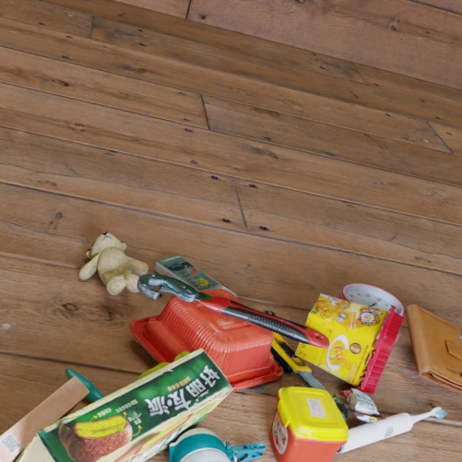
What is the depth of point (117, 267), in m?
1.21
